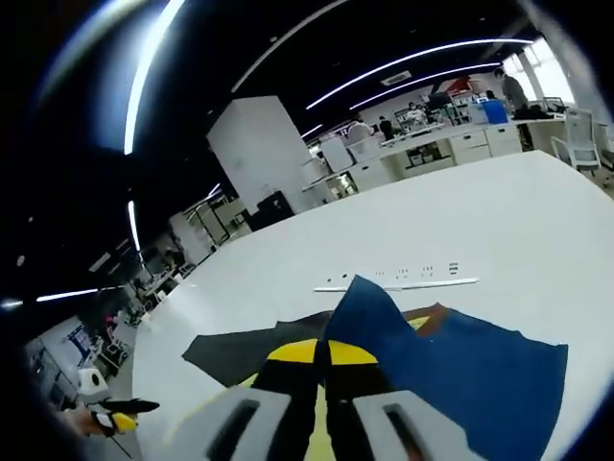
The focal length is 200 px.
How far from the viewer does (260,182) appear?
2693 mm

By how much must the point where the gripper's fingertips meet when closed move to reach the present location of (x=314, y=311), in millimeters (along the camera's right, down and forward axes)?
(-19, 59, 207)

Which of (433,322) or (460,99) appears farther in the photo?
(460,99)

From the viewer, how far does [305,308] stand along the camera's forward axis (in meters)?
0.352

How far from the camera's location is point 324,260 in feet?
1.580

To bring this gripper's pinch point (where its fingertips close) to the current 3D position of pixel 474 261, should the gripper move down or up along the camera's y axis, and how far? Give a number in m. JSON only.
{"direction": "up", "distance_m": 0.031}

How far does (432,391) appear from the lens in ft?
0.410

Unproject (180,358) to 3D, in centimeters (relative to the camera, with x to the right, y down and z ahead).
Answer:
(-35.2, 29.0, 36.9)

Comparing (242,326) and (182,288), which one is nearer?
(242,326)

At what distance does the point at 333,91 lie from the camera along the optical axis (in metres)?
3.718

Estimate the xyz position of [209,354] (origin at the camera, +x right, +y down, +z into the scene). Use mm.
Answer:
(-234, 235, 343)

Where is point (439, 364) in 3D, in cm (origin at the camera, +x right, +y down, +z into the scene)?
(11.8, 11.6, 14.5)

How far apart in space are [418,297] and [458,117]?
19.047ft

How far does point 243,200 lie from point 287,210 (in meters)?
0.924

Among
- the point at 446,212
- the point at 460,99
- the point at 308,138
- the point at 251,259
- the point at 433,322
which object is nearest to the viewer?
the point at 433,322

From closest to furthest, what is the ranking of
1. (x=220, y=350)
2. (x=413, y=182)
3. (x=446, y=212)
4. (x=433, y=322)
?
(x=433, y=322)
(x=220, y=350)
(x=446, y=212)
(x=413, y=182)

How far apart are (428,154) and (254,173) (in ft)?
11.723

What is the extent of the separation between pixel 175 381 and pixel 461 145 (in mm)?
2344

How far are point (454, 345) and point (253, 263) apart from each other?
71.3 centimetres

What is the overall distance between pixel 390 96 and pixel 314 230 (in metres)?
6.254

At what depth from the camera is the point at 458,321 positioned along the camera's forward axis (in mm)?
173

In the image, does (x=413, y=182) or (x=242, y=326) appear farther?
(x=413, y=182)

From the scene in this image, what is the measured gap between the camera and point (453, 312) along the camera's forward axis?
186 mm

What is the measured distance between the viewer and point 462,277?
0.739ft

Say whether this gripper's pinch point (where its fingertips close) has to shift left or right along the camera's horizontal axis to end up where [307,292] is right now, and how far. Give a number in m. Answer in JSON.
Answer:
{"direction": "left", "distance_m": 0.033}

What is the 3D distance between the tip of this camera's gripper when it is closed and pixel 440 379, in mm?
122

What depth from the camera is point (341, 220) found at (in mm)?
694
